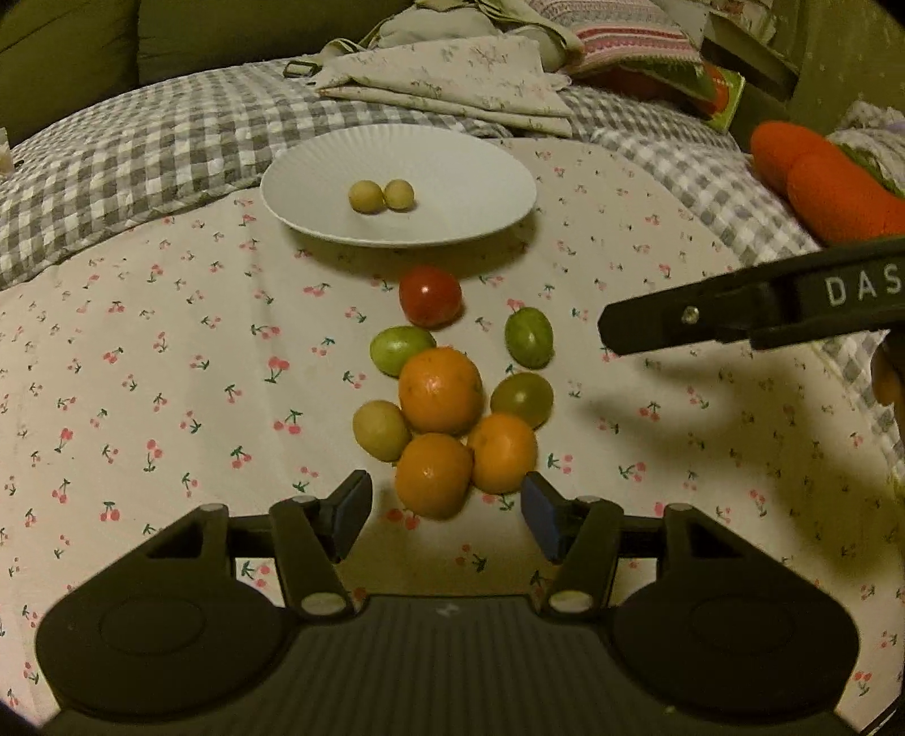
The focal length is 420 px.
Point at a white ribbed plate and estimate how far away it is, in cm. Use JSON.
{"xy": [452, 165], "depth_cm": 34.3}
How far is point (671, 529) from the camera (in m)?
0.079
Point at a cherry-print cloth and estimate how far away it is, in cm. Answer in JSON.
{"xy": [141, 368], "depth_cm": 20.9}
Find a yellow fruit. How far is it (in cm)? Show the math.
Location: (382, 429)
Opposite edges: (364, 449), (399, 409)
Span in pixels = sqrt((399 - 364)^2 + (449 - 409)^2) = 53 px
Real span: about 2.4 cm
Distance = focal length * real span / span in pixels = 420 * 2.4 / 53 = 19.0 cm
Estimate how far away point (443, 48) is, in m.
0.458
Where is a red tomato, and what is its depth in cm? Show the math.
Location: (429, 295)
Opposite edges: (427, 265), (434, 329)
Span in pixels = sqrt((434 - 427)^2 + (329 - 265)^2) = 64 px
Real span: about 3.8 cm
Distance = focal length * real span / span in pixels = 420 * 3.8 / 64 = 24.9 cm
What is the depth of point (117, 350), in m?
0.215
